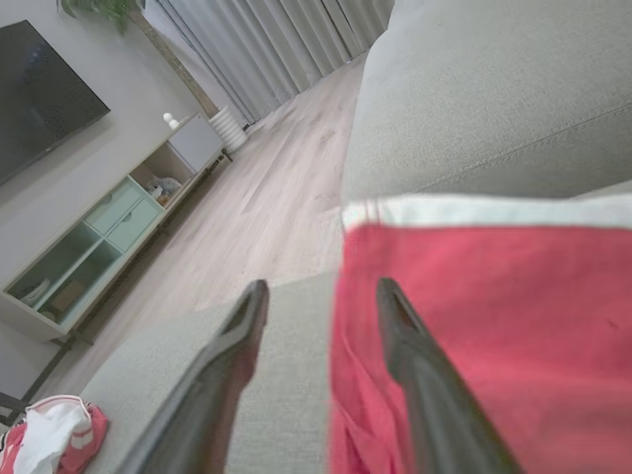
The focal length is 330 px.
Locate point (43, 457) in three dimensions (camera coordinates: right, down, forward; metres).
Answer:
(-0.244, 0.196, 0.265)

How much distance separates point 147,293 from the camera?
177.2 centimetres

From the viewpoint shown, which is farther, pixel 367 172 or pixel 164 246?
pixel 164 246

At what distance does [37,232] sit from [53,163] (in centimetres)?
48.8

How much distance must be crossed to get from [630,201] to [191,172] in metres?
2.705

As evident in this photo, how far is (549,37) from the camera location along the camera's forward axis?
16.79 inches

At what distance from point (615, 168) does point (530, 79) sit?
0.142 m

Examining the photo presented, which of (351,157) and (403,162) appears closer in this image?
(403,162)

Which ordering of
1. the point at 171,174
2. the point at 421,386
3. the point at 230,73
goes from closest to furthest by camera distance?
1. the point at 421,386
2. the point at 171,174
3. the point at 230,73

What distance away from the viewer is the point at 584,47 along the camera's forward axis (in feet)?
1.216

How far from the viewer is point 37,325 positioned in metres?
1.568

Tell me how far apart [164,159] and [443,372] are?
9.284 ft

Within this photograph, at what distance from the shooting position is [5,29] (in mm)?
1997

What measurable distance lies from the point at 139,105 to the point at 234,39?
49.14 inches

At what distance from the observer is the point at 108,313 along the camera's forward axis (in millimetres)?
1935

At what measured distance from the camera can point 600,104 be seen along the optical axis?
0.322m

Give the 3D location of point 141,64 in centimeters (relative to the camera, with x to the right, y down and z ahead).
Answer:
(-151.2, -148.9, 290.1)

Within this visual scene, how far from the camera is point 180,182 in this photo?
8.753 feet

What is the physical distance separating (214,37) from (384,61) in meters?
3.207

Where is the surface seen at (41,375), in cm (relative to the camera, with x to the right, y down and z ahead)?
(-152.6, 76.7, 171.0)

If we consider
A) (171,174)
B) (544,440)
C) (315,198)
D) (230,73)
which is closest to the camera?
(544,440)

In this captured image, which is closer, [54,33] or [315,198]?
[315,198]

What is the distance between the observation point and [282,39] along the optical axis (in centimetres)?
327.9
